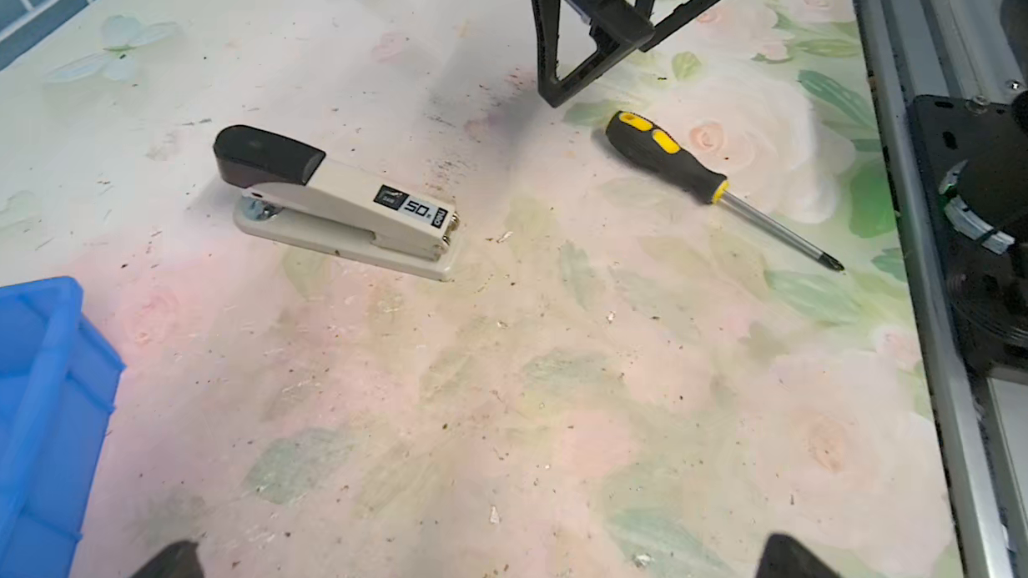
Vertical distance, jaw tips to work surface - 6.3 inches
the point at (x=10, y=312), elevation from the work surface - 2.0 inches
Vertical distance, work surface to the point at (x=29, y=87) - 0.0 inches
